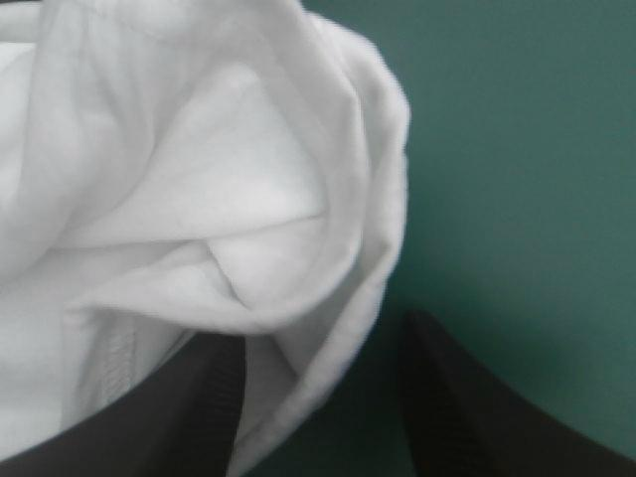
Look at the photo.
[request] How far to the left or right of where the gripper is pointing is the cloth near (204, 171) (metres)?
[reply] left: 0.026 m
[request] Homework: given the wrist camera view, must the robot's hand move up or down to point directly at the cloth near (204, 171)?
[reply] up
